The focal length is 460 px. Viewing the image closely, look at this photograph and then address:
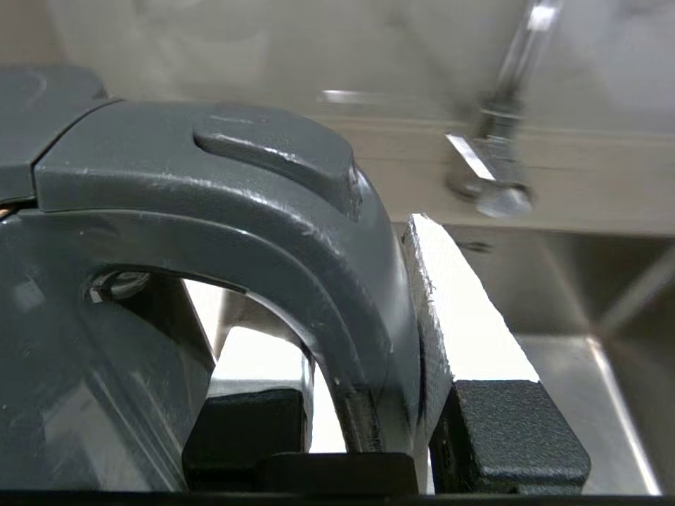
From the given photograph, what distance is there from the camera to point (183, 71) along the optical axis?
1.414 feet

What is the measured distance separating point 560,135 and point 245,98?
1.084 feet

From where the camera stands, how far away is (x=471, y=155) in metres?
0.447

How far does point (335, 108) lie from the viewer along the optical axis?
462mm

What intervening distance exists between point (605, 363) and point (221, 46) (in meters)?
0.600

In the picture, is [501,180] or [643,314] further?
[643,314]

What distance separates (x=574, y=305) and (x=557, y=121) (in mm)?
207

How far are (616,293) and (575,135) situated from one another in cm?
18.1

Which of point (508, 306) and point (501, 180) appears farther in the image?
point (508, 306)

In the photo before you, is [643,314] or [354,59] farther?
[643,314]

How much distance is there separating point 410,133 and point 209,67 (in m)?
0.211

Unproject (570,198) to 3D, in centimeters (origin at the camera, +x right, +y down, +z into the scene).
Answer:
(24.5, -5.7, 49.2)

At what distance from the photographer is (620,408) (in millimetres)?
580

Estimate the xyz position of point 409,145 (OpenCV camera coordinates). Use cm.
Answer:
(7.6, -11.5, 49.2)

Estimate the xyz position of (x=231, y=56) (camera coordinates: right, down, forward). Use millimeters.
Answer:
(-98, -181, 419)

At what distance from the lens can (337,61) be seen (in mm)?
426

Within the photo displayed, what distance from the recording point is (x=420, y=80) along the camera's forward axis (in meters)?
0.441

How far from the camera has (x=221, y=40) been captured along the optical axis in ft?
1.336

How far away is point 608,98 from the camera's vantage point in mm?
461

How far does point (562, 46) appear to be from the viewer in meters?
0.419

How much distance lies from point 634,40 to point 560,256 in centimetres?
20.5
